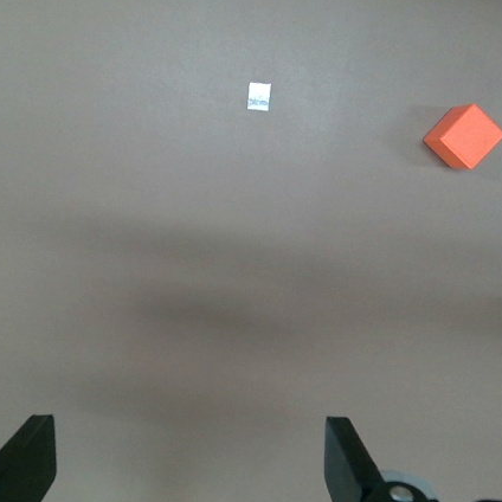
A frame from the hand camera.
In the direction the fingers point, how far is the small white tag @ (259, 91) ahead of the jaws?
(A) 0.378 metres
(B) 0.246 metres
A
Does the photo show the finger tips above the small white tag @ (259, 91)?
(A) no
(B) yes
A
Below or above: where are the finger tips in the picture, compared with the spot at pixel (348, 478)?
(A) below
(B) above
B
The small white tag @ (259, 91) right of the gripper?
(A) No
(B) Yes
B
